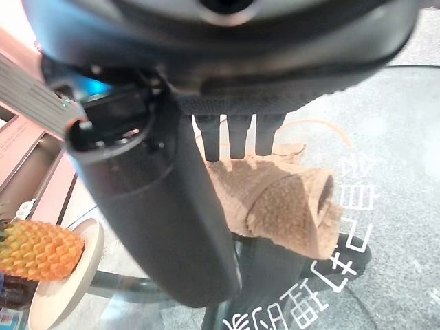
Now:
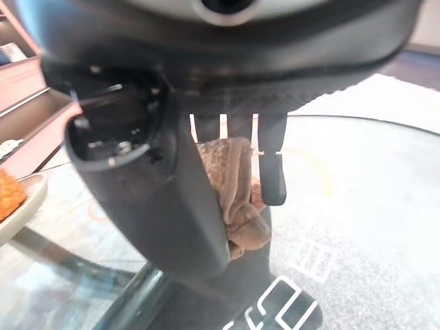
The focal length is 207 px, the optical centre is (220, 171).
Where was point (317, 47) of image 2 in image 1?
on the gripper
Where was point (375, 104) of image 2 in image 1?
hidden
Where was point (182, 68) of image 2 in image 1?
on the gripper
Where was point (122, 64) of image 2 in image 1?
on the gripper
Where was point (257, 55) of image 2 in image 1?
on the gripper
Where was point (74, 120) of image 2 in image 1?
on the gripper
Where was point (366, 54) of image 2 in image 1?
on the gripper
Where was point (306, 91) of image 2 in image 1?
on the gripper
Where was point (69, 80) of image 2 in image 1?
on the gripper
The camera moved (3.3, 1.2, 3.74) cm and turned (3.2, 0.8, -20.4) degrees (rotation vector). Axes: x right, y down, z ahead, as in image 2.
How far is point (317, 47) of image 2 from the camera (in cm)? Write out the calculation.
Match in image 1: it moves with the camera, so can't triangulate
Estimated depth ~ 5.0 cm
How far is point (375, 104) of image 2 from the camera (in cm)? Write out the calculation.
Match in image 1: hidden, so can't triangulate
Estimated depth ~ 75.7 cm
